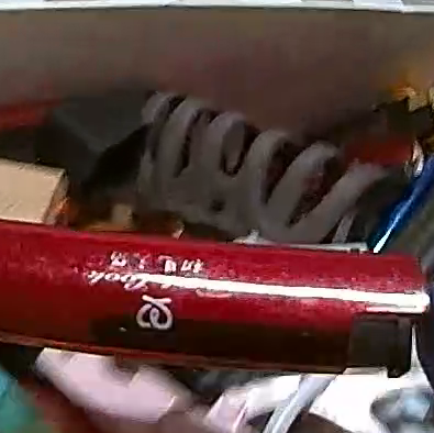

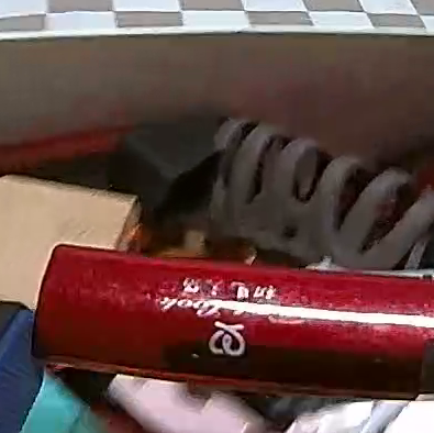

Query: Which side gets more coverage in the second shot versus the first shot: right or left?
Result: left
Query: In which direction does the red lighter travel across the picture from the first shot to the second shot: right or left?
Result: right
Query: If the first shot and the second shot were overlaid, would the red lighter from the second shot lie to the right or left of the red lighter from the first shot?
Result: right
